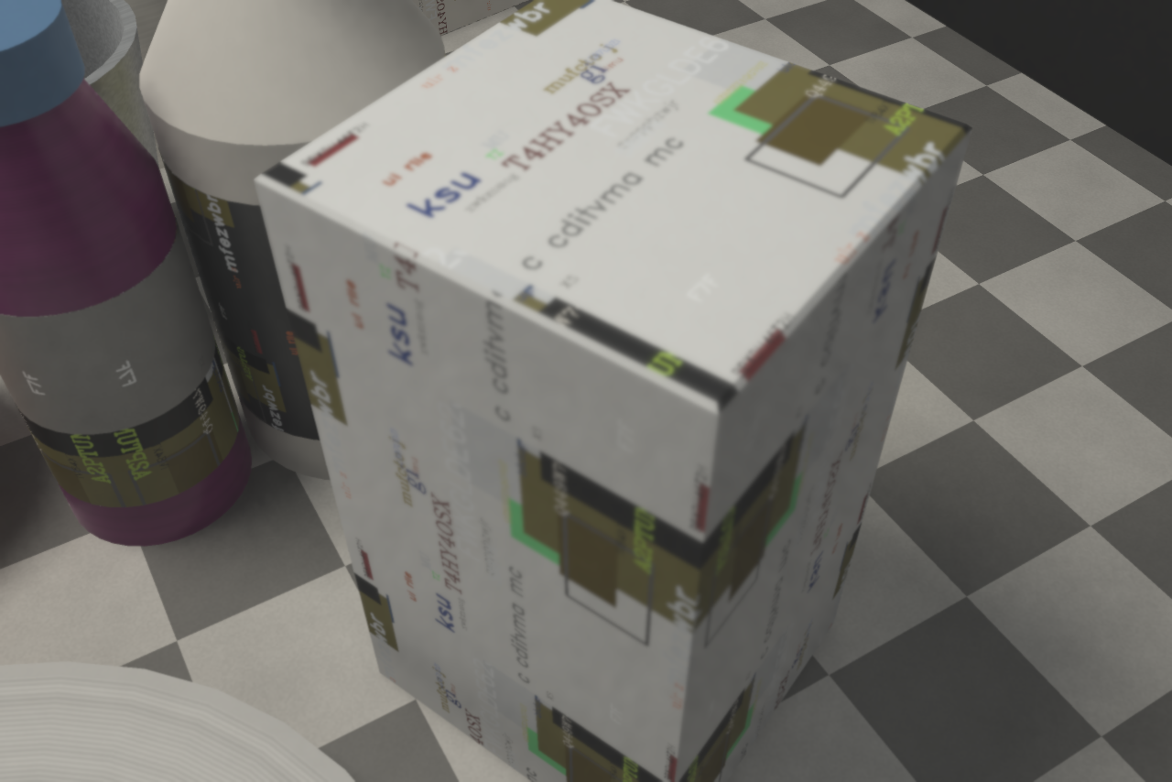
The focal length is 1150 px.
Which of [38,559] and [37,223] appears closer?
[37,223]

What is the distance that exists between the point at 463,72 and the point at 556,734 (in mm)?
116

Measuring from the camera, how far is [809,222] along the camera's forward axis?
0.146 metres

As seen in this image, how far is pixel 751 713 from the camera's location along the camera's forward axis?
0.219 m

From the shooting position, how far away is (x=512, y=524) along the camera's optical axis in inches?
6.62

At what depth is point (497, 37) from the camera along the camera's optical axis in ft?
0.586

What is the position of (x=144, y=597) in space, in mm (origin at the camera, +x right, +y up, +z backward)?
(-101, -47, -261)

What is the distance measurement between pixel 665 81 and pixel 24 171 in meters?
0.116

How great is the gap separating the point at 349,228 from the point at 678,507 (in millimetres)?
55

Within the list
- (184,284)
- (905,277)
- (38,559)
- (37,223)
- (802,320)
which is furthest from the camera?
(38,559)

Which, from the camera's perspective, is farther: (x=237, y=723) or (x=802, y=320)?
(x=237, y=723)

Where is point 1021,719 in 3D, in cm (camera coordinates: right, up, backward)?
(9.1, -6.9, -23.9)

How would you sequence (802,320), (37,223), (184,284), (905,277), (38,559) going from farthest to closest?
(38,559), (184,284), (37,223), (905,277), (802,320)

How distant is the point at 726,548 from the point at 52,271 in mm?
139

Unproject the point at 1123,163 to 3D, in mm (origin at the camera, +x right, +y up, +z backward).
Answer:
(177, 75, -378)

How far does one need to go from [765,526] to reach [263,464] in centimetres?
16.5

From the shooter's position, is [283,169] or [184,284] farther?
[184,284]

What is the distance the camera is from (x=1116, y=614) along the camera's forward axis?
0.257 meters

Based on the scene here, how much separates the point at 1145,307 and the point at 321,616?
0.797ft

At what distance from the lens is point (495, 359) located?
144 mm

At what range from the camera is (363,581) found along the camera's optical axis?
22.0 centimetres

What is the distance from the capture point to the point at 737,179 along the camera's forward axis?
15.2 cm

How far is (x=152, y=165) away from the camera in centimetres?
22.7
